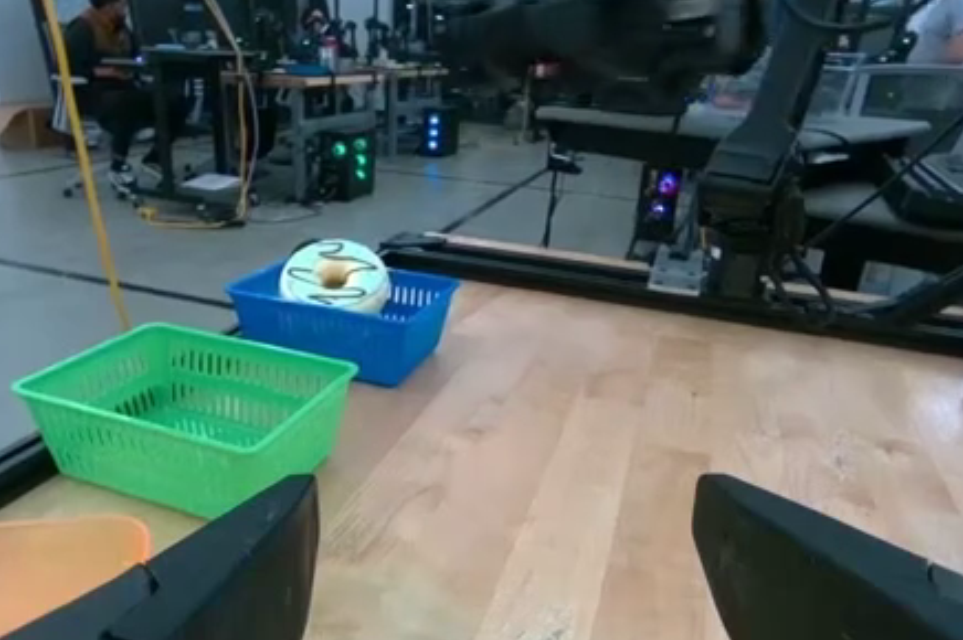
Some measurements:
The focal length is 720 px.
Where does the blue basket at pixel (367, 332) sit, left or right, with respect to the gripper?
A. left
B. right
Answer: A. left
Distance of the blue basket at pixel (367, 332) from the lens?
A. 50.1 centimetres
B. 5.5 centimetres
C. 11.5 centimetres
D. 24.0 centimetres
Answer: A. 50.1 centimetres
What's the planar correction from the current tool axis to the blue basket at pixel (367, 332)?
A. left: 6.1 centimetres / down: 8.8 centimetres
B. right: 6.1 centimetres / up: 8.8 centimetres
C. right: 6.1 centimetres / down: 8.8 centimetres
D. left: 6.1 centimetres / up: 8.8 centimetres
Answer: A. left: 6.1 centimetres / down: 8.8 centimetres
